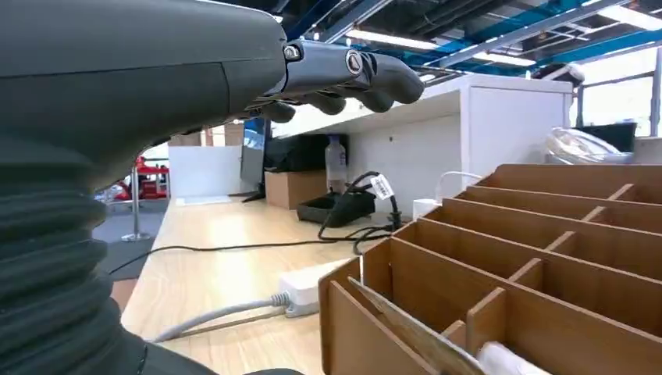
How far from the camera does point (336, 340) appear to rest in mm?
204

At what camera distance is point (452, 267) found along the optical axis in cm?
17.7

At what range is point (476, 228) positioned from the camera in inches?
8.64

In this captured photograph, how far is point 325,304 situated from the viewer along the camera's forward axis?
213 millimetres

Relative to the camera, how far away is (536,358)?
0.135 meters

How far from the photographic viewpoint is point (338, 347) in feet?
0.659

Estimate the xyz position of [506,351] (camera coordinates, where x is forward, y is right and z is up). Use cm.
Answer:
(13.5, 7.1, -6.5)

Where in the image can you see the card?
[414,333]

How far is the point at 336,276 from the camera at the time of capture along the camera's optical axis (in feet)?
0.711

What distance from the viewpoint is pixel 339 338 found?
200 mm
